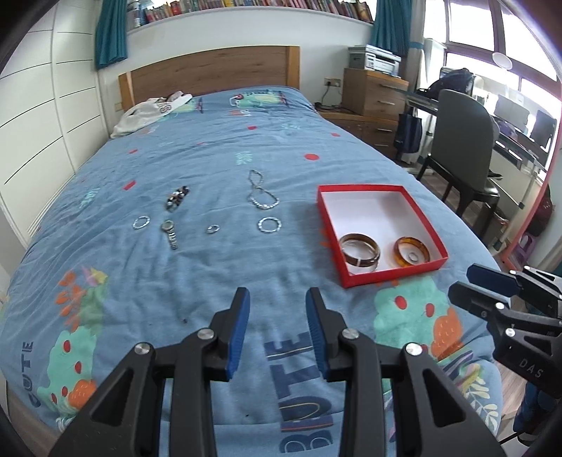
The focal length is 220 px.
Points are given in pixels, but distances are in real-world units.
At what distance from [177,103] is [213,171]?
1.072 m

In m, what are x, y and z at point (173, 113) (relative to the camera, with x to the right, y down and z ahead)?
(-0.687, -0.809, 1.124)

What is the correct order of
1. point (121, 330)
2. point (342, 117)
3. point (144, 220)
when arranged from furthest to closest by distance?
point (342, 117) > point (144, 220) > point (121, 330)

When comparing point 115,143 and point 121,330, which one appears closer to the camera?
point 121,330

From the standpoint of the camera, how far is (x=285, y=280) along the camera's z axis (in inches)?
11.87

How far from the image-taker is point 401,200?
420mm

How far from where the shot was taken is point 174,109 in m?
1.133

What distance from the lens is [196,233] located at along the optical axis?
1.205ft

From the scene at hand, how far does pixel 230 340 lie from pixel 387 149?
2.153m

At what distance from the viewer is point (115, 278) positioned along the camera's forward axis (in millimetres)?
292

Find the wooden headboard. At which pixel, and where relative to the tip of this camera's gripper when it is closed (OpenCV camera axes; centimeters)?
(210, 73), offset (-54.2, -134.2, 118.0)

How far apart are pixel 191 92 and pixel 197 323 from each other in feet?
5.937

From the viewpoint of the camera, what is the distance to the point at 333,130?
0.874 metres

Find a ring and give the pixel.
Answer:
(412, 258)

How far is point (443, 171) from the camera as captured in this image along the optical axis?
33.81 inches

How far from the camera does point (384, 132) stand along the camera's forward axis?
5.310 feet

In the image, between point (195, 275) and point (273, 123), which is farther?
point (273, 123)

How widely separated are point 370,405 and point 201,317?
26.0 centimetres

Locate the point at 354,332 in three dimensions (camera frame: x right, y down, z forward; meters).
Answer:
(0.031, 0.039, 0.078)
